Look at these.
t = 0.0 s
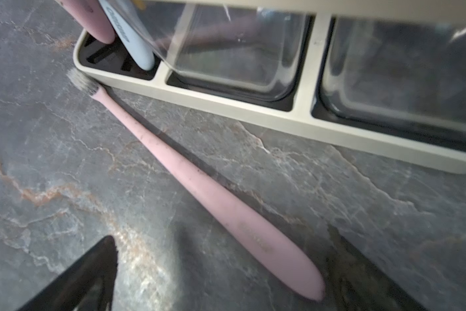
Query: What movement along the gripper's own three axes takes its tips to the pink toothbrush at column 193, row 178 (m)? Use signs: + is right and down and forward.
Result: [-0.015, -0.012, 0.030]
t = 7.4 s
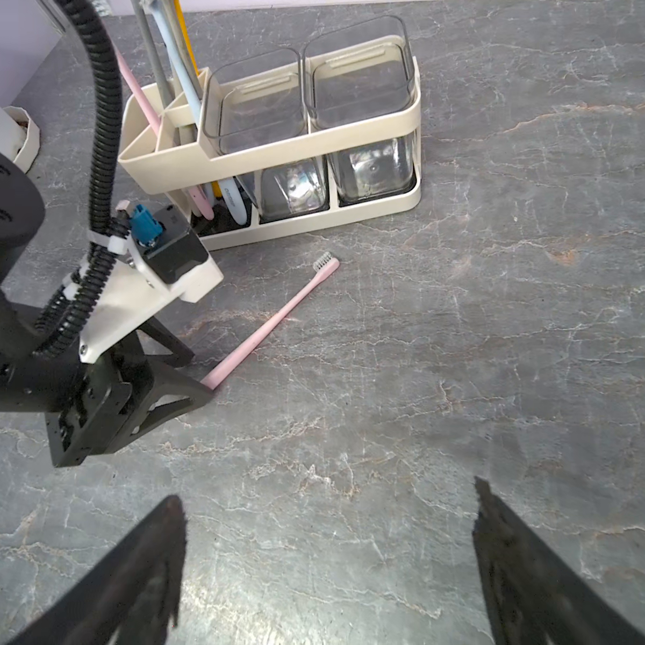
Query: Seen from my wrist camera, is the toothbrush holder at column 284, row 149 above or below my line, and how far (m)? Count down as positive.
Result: -0.070
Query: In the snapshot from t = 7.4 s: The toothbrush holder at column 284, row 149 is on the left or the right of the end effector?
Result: left
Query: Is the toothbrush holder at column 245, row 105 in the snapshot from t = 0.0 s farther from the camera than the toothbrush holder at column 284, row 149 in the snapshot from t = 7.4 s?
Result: no
